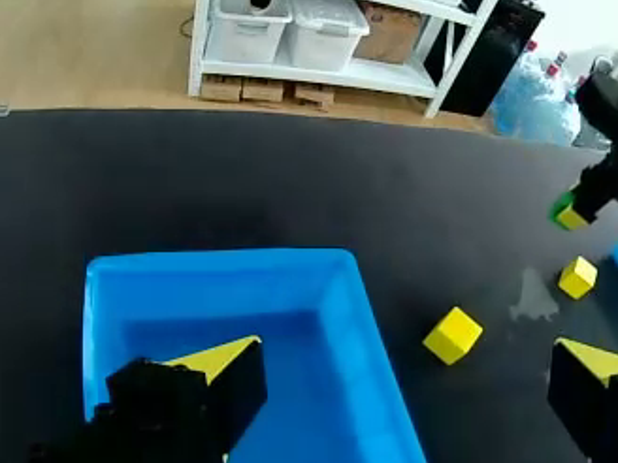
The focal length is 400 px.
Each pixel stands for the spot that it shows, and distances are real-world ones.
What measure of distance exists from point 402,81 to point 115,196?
1.54 metres

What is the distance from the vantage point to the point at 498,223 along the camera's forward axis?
40.6cm

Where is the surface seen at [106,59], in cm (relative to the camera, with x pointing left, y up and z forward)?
(98.6, 74.3, 154.6)

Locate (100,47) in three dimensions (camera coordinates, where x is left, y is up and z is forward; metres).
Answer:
(1.063, 0.826, 1.586)

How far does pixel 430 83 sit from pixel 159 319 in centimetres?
170.9

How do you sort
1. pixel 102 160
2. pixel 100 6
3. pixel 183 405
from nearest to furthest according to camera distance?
pixel 183 405, pixel 102 160, pixel 100 6

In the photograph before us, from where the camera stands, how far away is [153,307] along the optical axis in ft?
0.84

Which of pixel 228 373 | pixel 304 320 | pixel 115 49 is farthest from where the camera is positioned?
pixel 115 49

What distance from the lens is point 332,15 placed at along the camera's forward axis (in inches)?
53.31

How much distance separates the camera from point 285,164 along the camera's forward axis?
0.39m

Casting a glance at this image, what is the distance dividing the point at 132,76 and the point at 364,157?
1502 millimetres

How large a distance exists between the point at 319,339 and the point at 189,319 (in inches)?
3.80

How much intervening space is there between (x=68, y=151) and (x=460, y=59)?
1610 mm

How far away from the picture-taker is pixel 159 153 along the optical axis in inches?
14.27

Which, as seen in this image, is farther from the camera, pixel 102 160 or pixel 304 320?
pixel 102 160

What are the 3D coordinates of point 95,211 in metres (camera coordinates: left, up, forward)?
(0.189, 0.013, 0.311)

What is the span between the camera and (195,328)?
0.896 ft

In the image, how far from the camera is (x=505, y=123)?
170.8 centimetres

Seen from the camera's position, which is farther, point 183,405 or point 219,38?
point 219,38

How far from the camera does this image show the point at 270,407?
25.2 centimetres

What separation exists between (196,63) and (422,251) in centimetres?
135.1

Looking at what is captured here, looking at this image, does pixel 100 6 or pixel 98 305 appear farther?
pixel 100 6

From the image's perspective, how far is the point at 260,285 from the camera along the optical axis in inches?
10.17
